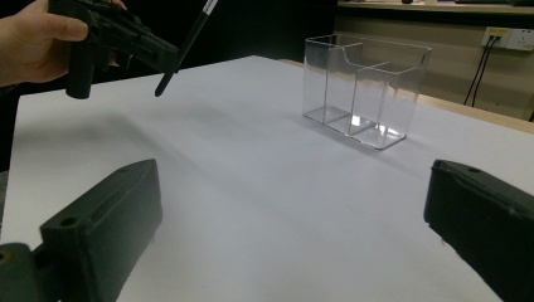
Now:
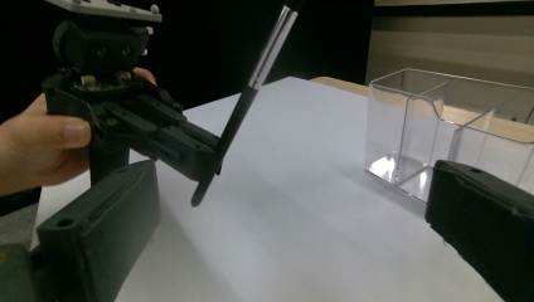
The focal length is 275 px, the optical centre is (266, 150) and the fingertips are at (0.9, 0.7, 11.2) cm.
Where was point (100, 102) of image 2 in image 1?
[94, 11]
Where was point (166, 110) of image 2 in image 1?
[140, 28]
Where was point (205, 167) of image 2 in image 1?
[170, 63]
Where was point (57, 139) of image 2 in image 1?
[62, 30]
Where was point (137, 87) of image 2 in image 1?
[116, 10]
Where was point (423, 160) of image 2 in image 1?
[347, 110]
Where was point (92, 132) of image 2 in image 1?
[89, 31]
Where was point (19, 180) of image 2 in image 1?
[8, 70]
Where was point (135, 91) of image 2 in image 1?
[115, 12]
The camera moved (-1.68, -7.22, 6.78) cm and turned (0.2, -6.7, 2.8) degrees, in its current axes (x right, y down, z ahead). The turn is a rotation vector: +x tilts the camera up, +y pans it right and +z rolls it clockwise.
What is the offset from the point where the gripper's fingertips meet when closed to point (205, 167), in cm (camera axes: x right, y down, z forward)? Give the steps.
Match in image 1: (170, 63)
Lens distortion: small
Corrected for the turn = (170, 63) rotated by (-0.2, 6.7, -2.8) degrees = (201, 71)
Parallax in y = 71 − 167 = -96 px
Pixels from centre = 71 − 150 = -79 px
Depth = (focal length × move down − pixels from centre × move ahead) / parallax = (275 × (-7.22) − (-79) × 6.78) / (-96) = (-1985.5 − (-535.62)) / (-96) = -1449.88 / (-96) = 15.1 cm
Right of the camera = (x − centre x) × depth / focal length = (205 − 266) × 15.1 / 275 = -3.3 cm
Down from the camera = (y − centre y) × depth / focal length = (167 − 150) × 15.1 / 275 = 0.9 cm
Offset = (right, down, depth) − fingertips = (-3.3, 0.9, 15.1) − (0.9, 0.7, 11.2) = (-4.2, 0.2, 3.9) cm
If I closed now, would that point be between the fingertips? no
